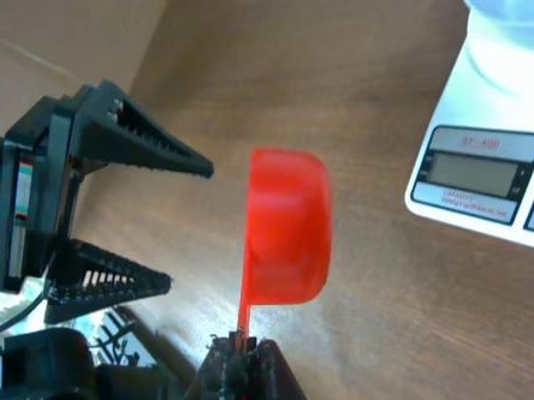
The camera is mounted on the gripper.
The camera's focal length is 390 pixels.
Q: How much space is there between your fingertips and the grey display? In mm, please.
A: about 215 millimeters
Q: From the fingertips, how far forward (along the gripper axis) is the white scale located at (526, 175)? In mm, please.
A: about 143 millimeters
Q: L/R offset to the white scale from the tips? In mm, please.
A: right 158 millimeters
